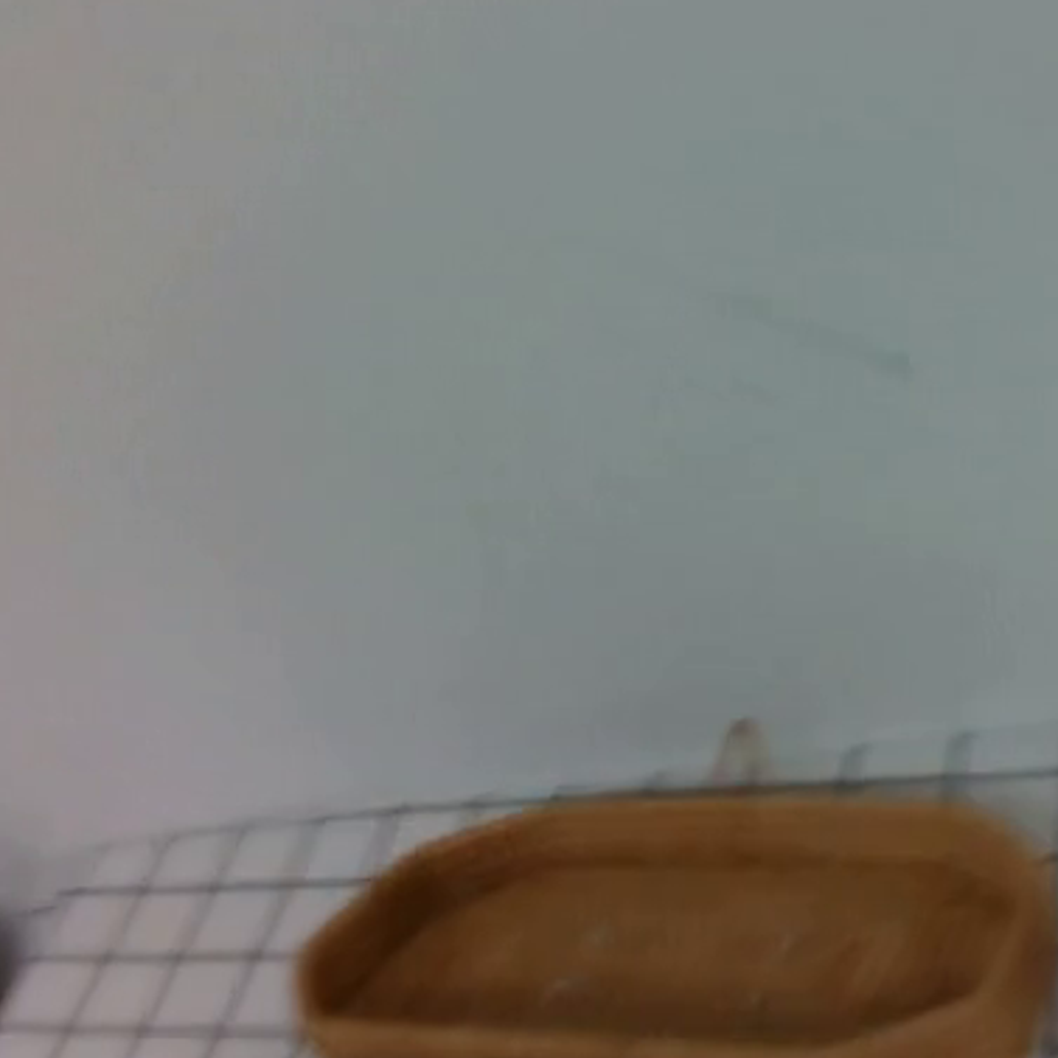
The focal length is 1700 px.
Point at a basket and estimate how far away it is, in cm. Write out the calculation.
Location: (722, 935)
Edge pixels: (315, 938), (1056, 938)
Size in pixels = 1056 − 315 = 741 px
Real size ≈ 28.9 cm
Distance = focal length × real size / size in pixels = 1700 × 28.9 / 741 = 66.3 cm
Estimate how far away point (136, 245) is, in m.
0.609
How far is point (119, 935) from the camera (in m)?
0.788
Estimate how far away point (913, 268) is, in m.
0.559
